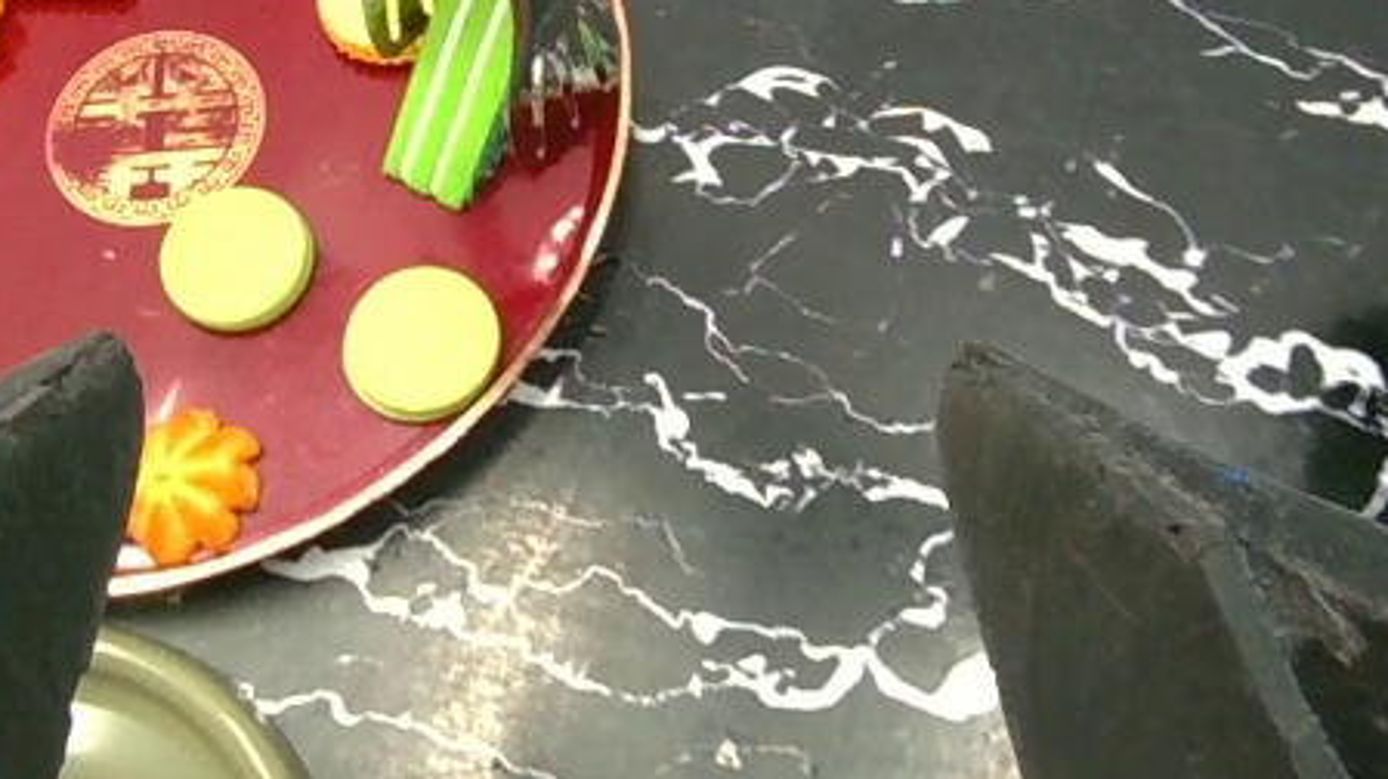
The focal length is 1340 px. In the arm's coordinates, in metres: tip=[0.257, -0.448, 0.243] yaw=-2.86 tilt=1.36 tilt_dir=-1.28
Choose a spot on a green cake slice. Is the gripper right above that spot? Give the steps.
Green cake slice: at (440, 159)
Where the gripper would land: (586, 676)
Offset right in the image ~ -0.040 m
Offset up in the image ~ 0.134 m
Image right, in the arm's axes = (cos(yaw), sin(yaw)) = (cos(-2.86), sin(-2.86)) = (-0.961, -0.278)
Image up, in the arm's axes = (-sin(yaw), cos(yaw)) = (0.278, -0.961)
Move = offset right * image right + offset up * image up = -0.040 * (-0.961, -0.278) + 0.134 * (0.278, -0.961) = (0.076, -0.118) m
Goal = tip + move = (0.257, -0.448) + (0.076, -0.118) = (0.333, -0.566) m
Distance to move = sqrt(0.076**2 + (-0.118)**2) = 0.140 m
Lined up (within 0.02 m)? 0.140 >= 0.02, so no
